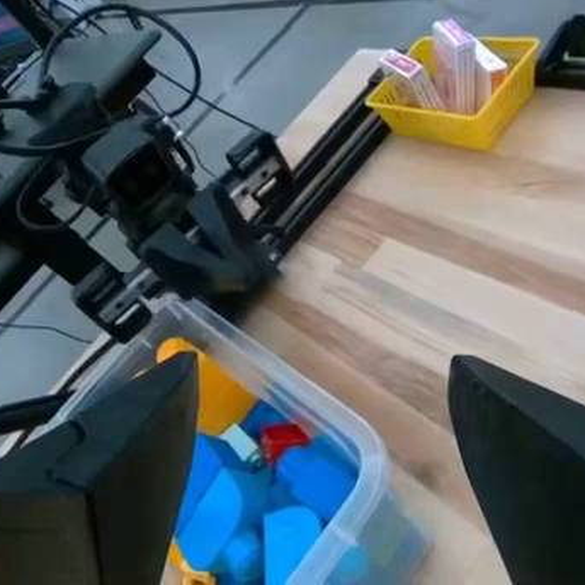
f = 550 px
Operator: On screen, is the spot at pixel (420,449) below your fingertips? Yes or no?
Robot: Yes.
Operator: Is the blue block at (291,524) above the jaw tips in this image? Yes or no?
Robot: No.
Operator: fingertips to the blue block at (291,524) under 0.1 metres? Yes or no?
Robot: No.
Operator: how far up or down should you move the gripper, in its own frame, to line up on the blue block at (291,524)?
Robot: 0.200 metres down.
